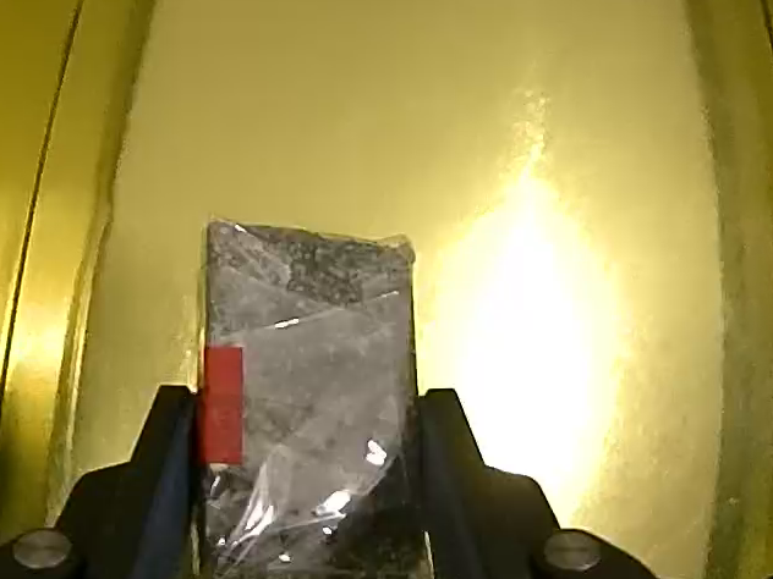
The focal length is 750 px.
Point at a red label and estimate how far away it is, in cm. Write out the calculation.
Position in the image: (219, 407)
Opposite edges: (220, 346), (220, 464)
Size in the image = 464 − 346 = 118 px
Physical size ≈ 1.9 cm
Distance from the camera = focal length × physical size ÷ size in the image = 750 × 1.9 ÷ 118 = 12.1 cm
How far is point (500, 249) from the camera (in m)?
0.151
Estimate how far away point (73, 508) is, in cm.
8.5
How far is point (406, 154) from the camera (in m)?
0.158
